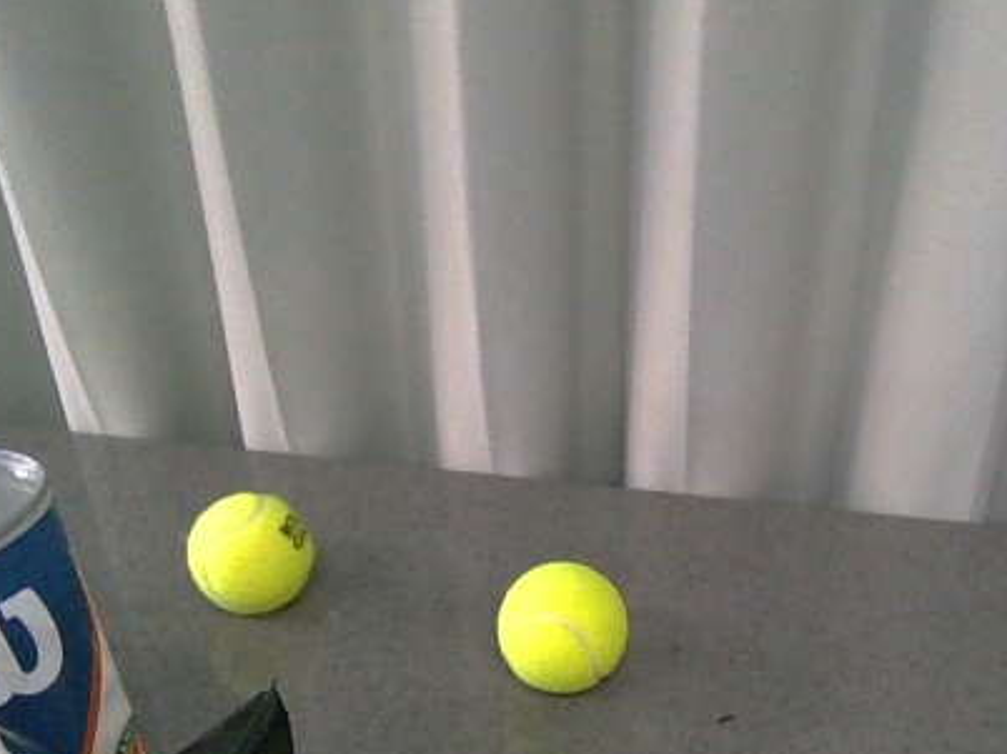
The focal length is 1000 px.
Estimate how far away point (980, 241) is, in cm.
60.0
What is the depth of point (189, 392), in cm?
78.0
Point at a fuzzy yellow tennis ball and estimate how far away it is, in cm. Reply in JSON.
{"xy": [249, 547], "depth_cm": 55.5}
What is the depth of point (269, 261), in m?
0.673
